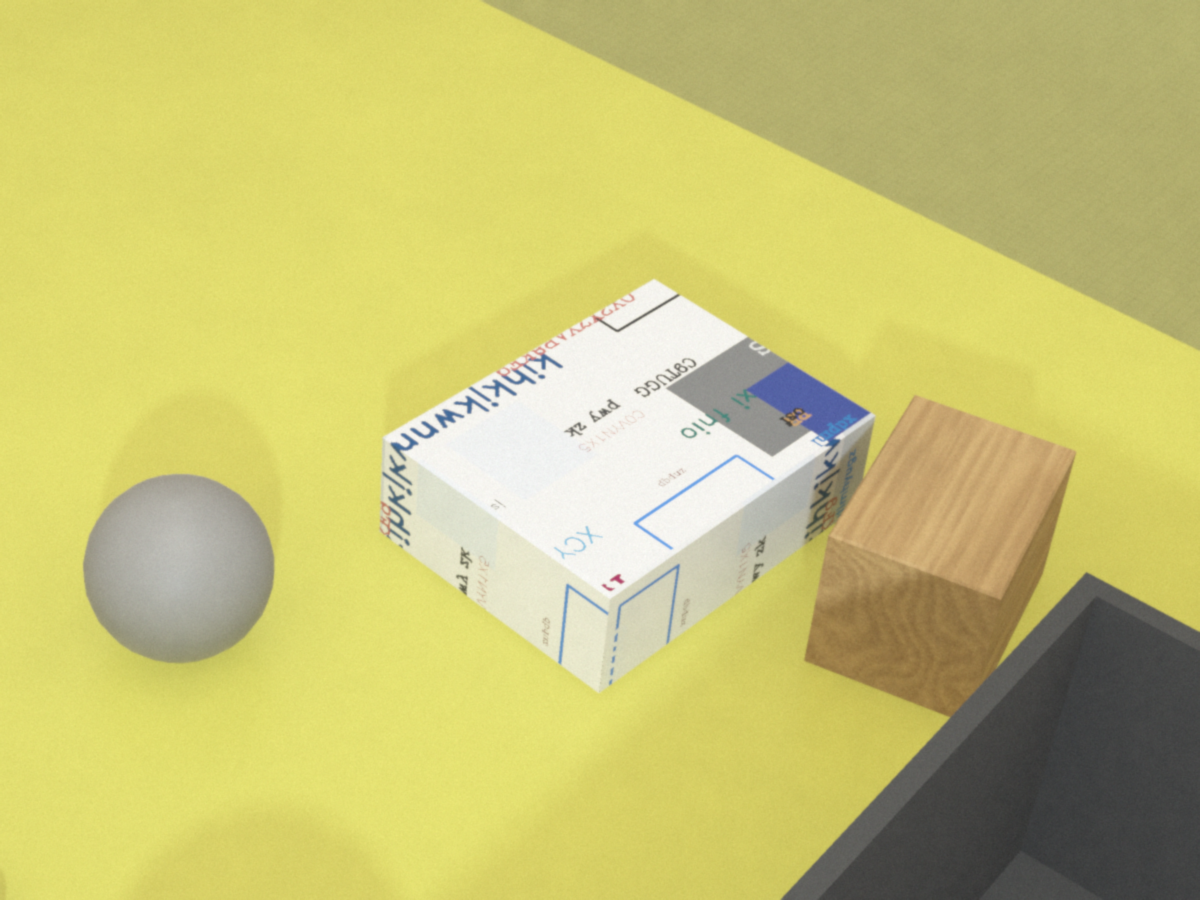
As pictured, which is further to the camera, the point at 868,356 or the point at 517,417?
the point at 868,356

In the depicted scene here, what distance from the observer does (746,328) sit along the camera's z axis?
0.625 meters

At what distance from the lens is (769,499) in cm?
53.6

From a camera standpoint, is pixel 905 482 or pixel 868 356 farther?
pixel 868 356

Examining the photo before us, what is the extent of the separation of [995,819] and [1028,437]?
108mm

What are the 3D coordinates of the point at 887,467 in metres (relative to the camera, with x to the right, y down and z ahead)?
(0.062, 0.004, 0.527)

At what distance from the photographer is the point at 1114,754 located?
46.4cm

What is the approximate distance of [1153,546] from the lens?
573mm

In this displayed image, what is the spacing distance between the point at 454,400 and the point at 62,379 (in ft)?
0.346

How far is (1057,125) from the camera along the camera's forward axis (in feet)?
6.747

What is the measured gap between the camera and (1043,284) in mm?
651

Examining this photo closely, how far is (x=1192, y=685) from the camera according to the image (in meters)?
0.444

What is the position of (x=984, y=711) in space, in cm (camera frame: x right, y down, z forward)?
(6.7, 4.5, 42.2)

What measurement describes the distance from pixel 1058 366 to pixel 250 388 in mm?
206

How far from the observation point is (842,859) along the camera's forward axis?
39.4 centimetres

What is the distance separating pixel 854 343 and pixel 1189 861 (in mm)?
196

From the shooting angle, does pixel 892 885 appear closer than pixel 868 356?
Yes

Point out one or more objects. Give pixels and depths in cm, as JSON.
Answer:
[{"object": "ball", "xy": [178, 568], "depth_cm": 49.2}, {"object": "box", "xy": [622, 479], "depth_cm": 53.0}]
